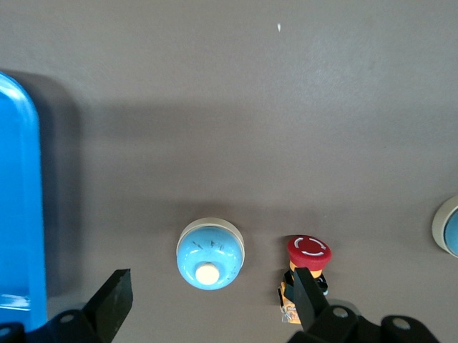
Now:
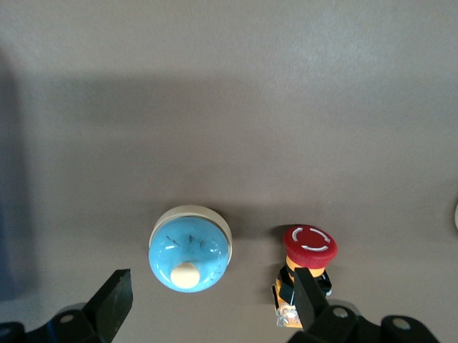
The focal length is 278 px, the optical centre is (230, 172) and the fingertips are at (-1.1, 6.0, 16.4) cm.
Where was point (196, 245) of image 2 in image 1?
[216, 249]
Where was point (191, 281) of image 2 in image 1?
[212, 279]
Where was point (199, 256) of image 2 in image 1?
[218, 259]
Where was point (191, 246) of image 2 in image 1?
[212, 250]
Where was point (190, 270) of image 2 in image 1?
[211, 270]
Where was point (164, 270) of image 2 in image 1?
[189, 270]
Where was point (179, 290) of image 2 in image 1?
[201, 287]
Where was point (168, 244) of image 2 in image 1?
[193, 248]
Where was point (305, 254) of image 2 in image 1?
[304, 258]
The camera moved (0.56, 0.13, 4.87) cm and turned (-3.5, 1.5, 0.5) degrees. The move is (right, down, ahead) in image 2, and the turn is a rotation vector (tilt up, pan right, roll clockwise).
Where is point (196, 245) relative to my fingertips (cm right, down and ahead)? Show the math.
In image 1: (216, 249)
Lens distortion: small
Corrected for the turn = (216, 249) rotated by (3.5, -1.5, -0.5) degrees = (210, 231)
Disparity in x = 210 - 196 = 14 px
Pixels from centre = 210 - 230 = -20 px
Depth = (focal length × move right - pixels from centre × move ahead) / disparity = (278 × 0.56 - (-20) × 4.87) / 14 = (155.68 - (-97.4)) / 14 = 253.08 / 14 = 18.1 cm
Right of the camera = (x - centre x) × depth / focal length = (196 - 230) × 18.1 / 278 = -2.2 cm
Down from the camera = (y - centre y) × depth / focal length = (245 - 172) × 18.1 / 278 = 4.8 cm
From the fingertips = (right, down, depth) - fingertips = (-2.2, 4.8, 18.1) - (-1.1, 6.0, 16.4) = (-1.1, -1.2, 1.7) cm
Is that point where the fingertips would close? no
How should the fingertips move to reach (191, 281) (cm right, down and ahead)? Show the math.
In image 1: (212, 279)
Lens distortion: small
Corrected for the turn = (212, 279) rotated by (3.5, -1.5, -0.5) degrees = (206, 260)
Disparity in y = 260 - 281 = -21 px
Pixels from centre = 260 - 172 = 88 px
Depth = (focal length × move down - pixels from centre × move ahead) / disparity = (278 × 0.13 - 88 × 4.87) / (-21) = (36.14 - 428.56) / (-21) = -392.42 / (-21) = 18.7 cm
Right of the camera = (x - centre x) × depth / focal length = (191 - 230) × 18.7 / 278 = -2.6 cm
Down from the camera = (y - centre y) × depth / focal length = (281 - 172) × 18.7 / 278 = 7.3 cm
From the fingertips = (right, down, depth) - fingertips = (-2.6, 7.3, 18.7) - (-1.1, 6.0, 16.4) = (-1.5, 1.3, 2.3) cm
Is that point where the fingertips would close? no
